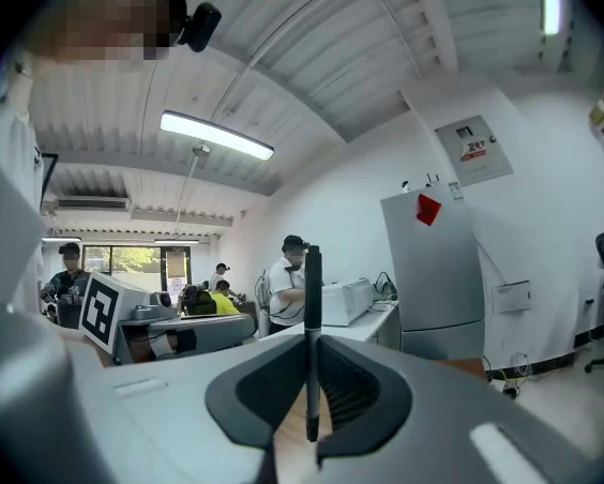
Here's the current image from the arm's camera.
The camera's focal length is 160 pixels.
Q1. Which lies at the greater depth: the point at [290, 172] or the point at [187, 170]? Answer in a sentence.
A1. Between the point at [290, 172] and the point at [187, 170], the more distant from the lens is the point at [290, 172].

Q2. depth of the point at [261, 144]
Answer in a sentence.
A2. The picture puts the point at [261, 144] at a depth of 1.6 m.

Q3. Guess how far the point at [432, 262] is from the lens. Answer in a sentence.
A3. The point at [432, 262] sits 0.7 m from the camera.

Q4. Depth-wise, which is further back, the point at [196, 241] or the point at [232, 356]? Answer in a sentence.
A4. When the point at [196, 241] and the point at [232, 356] are compared by camera distance, the farther is the point at [196, 241].

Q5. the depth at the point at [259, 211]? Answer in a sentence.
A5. The point at [259, 211] is at a depth of 3.3 m.

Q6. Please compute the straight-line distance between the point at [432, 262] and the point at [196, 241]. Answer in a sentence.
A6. Taking depth into account, the point at [432, 262] and the point at [196, 241] are 5.3 m apart.

